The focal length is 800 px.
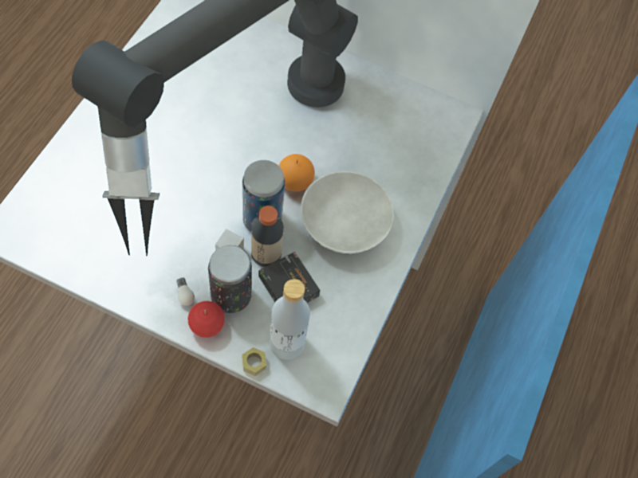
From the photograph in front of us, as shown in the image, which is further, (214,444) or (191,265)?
(214,444)

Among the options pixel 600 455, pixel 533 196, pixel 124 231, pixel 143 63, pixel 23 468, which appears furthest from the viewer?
pixel 533 196

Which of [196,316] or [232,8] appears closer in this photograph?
[232,8]

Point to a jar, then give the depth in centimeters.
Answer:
(230, 278), 126.7 centimeters

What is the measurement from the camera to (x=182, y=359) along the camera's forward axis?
2.126 metres

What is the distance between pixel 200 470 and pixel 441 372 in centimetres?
68.8

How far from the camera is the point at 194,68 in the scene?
63.72 inches

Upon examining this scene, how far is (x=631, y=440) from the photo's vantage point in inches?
83.58

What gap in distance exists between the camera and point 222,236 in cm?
140.8

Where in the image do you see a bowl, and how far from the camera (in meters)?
(347, 212), 1.489 meters

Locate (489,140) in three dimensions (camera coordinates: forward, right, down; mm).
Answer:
(2538, 542, -314)

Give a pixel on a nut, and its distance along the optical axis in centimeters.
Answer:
(254, 354), 133.8 centimeters

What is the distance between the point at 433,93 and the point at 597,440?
108.6 cm

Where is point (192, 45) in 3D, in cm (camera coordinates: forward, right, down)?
(115.9, -18.4, -28.1)

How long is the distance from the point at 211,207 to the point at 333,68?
36.5 cm

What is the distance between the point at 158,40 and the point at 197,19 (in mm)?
65

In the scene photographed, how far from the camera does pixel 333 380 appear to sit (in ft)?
4.401

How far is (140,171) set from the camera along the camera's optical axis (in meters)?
1.219

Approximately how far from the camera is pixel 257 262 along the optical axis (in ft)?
4.665

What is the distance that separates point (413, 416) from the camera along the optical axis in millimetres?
2106
